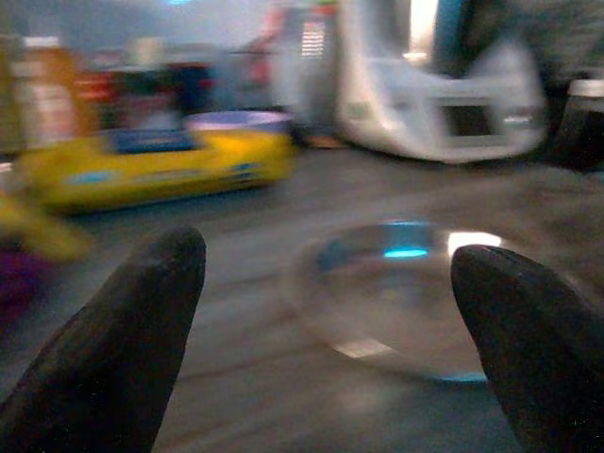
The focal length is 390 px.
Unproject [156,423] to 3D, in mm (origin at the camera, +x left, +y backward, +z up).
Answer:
(29, -73, -38)

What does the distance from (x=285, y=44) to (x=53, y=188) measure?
45.4 cm

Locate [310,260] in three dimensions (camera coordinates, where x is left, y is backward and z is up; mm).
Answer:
(-4, -284, -24)

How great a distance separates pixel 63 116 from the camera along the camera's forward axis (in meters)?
0.459

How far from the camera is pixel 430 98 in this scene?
1.784 ft

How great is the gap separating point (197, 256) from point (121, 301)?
0.093ft

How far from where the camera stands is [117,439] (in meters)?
0.061

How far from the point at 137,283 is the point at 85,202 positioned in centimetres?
33.0

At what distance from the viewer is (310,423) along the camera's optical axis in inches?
6.74

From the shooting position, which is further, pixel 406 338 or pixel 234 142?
pixel 234 142

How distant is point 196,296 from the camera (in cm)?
9.3

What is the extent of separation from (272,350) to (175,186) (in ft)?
0.760

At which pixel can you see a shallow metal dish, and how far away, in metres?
[407, 292], 0.249 metres

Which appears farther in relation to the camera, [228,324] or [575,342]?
[228,324]

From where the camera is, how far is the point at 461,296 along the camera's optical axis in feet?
0.317

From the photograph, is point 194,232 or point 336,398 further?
point 336,398

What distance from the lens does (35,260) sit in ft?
0.824

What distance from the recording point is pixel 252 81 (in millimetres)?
671
